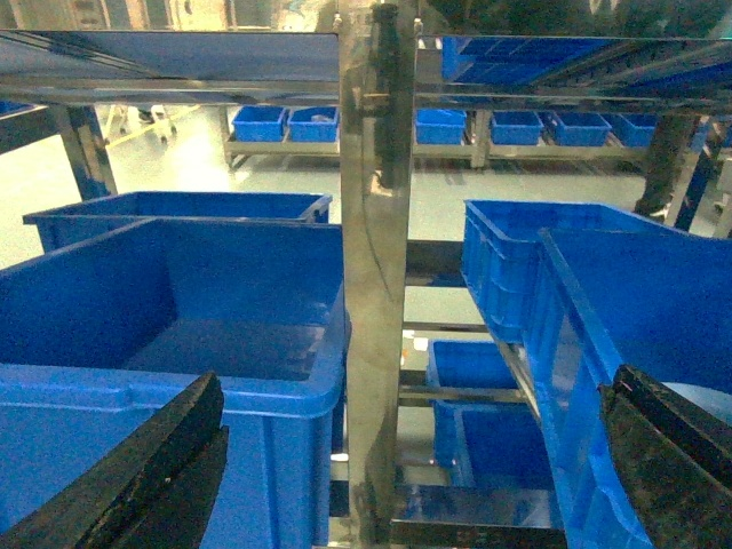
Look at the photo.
Operator: closer to camera: pixel (201, 463) or pixel (665, 368)?
Robot: That would be pixel (201, 463).
Operator: Which is closer to the camera if you compare pixel (549, 248) and pixel (45, 383)?
Robot: The nearer one is pixel (45, 383).
Operator: I'd like the distance from the camera to pixel (145, 395).
Robot: Maybe 26.8 cm.
